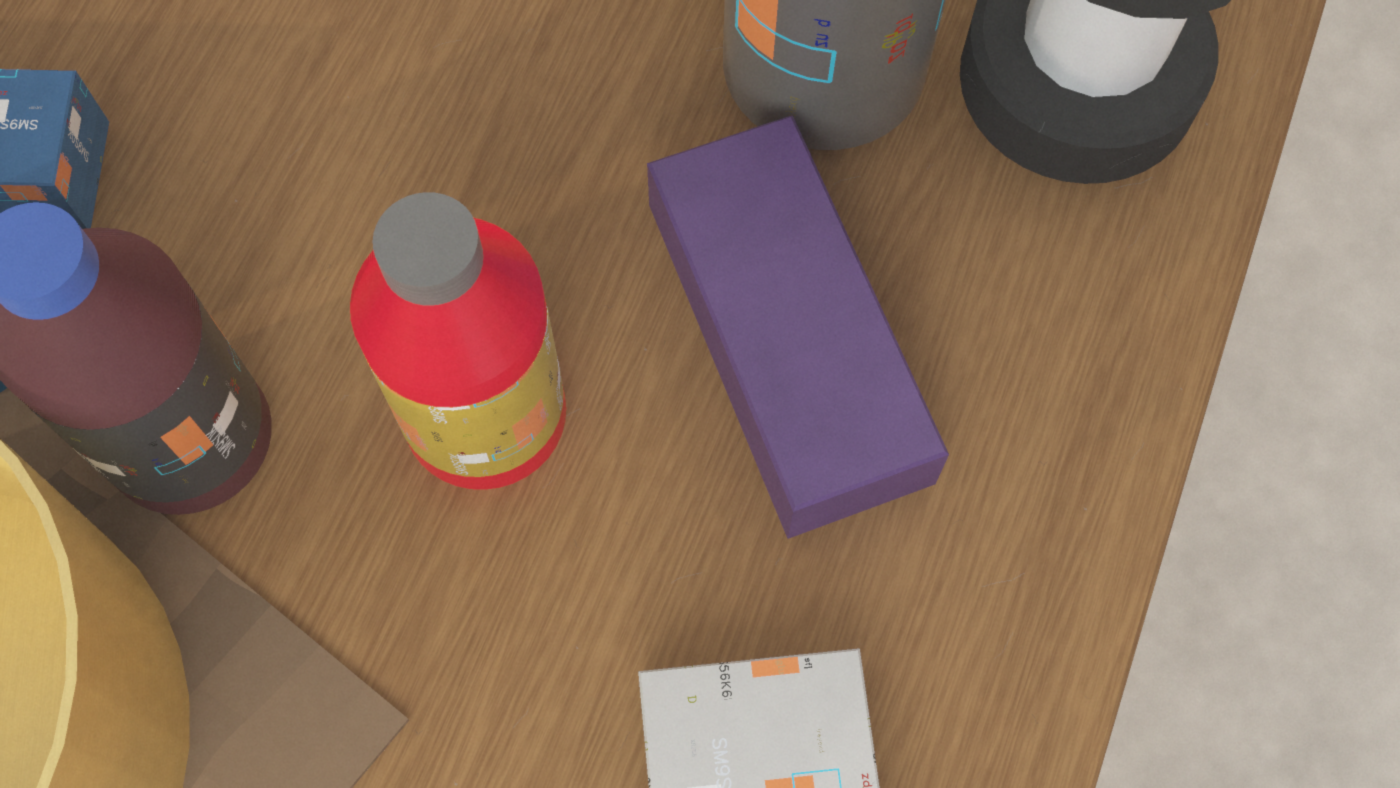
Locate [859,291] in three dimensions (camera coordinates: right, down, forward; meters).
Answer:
(0.057, -0.036, 0.567)

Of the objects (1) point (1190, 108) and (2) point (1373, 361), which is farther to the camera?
(2) point (1373, 361)

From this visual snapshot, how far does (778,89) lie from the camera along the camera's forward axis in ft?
1.939

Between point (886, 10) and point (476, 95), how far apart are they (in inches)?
7.12

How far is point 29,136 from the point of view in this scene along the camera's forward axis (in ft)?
1.908

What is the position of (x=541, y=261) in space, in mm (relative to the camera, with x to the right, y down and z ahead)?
(-60, -51, 610)

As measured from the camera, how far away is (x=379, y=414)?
587 mm

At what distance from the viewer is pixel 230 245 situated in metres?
0.612

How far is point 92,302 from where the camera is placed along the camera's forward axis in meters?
0.456

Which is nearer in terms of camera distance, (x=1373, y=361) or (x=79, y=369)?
(x=79, y=369)

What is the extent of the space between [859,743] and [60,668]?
10.71 inches

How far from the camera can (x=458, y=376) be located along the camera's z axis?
483 millimetres

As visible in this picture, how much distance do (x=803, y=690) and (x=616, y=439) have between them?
120 mm

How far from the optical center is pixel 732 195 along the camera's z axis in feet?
1.904

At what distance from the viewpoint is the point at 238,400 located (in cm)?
53.9

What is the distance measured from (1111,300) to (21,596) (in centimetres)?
40.8

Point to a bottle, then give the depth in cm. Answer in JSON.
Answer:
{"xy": [126, 362], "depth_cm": 46.9}

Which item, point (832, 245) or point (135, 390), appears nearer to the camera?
point (135, 390)
